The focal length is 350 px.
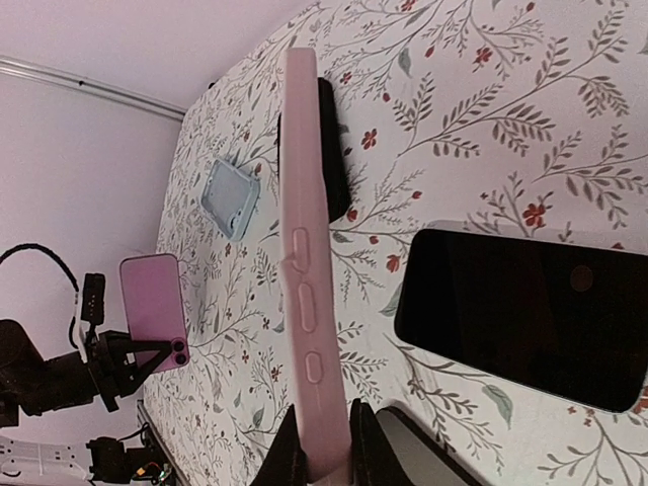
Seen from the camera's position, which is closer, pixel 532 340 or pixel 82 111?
pixel 532 340

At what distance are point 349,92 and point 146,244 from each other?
668mm

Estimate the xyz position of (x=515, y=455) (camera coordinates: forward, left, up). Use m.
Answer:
(0.136, -0.098, -0.110)

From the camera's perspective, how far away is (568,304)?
0.420 feet

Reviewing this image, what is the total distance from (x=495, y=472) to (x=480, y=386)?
0.051 m

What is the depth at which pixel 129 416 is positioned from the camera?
70.6cm

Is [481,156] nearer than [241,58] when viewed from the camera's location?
Yes

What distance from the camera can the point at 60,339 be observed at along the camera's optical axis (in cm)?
60.4

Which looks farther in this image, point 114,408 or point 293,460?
point 114,408

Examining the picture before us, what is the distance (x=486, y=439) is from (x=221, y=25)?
1.969 ft

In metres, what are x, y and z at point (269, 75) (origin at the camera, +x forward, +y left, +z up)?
(0.418, 0.074, 0.219)

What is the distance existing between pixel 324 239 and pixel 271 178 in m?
0.293

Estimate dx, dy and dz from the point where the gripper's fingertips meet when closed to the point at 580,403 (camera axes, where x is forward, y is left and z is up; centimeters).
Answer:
(1.9, -11.2, -2.0)

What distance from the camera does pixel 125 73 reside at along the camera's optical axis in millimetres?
599

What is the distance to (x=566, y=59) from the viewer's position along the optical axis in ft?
0.477

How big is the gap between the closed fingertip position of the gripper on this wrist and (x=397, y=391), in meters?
0.124

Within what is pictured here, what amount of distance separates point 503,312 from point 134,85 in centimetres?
82.4

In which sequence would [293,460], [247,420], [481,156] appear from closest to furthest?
[293,460] → [481,156] → [247,420]

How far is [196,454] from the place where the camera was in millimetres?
414

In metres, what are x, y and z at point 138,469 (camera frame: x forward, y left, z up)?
(0.481, 0.350, -0.426)

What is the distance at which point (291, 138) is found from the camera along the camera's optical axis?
0.284ft

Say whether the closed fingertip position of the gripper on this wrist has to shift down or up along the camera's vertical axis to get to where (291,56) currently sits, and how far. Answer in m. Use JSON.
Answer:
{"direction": "up", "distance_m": 0.109}

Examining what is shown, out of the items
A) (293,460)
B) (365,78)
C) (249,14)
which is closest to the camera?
(293,460)

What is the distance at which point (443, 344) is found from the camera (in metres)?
0.175

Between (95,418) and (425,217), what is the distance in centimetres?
89.5

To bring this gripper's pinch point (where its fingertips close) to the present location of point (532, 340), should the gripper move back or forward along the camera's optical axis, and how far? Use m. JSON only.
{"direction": "forward", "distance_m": 0.045}

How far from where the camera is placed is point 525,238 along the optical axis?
0.520 feet
